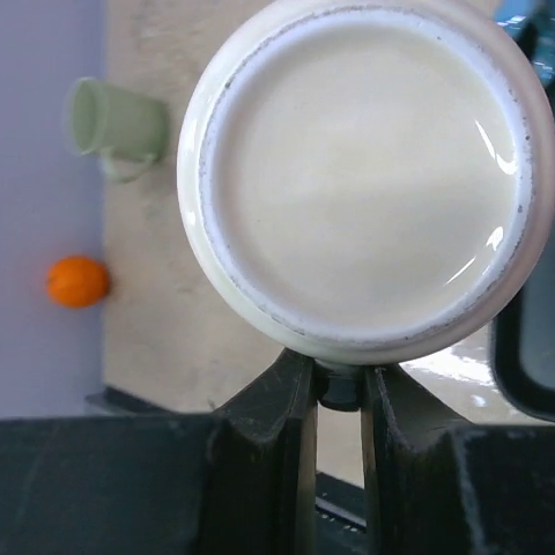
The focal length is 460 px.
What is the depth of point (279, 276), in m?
0.104
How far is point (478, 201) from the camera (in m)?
0.095
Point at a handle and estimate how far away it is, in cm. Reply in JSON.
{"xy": [109, 168], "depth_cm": 51.4}
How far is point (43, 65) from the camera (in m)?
0.619
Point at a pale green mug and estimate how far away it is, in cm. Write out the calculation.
Location: (119, 124)
Opposite edges: (101, 169), (127, 91)
Size in pixels = √((127 - 101)² + (169 - 91)²) = 82 px
Physical size ≈ 9.8 cm
Depth = focal length × physical size / size in pixels = 460 × 9.8 / 82 = 55.0 cm
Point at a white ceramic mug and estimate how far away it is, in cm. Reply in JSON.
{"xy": [368, 150], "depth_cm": 9.7}
